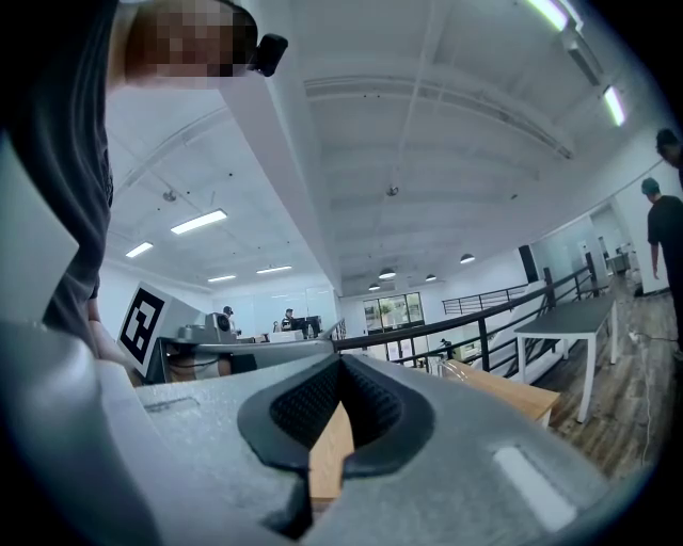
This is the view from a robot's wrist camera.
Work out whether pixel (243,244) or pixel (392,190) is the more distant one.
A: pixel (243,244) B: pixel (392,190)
A

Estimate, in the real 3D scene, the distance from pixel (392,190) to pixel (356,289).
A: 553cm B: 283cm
A

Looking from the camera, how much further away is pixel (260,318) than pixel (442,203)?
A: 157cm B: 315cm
A

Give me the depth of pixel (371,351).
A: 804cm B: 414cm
A

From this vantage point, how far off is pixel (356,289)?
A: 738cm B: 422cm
A

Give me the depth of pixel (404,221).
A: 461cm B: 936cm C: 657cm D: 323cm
A

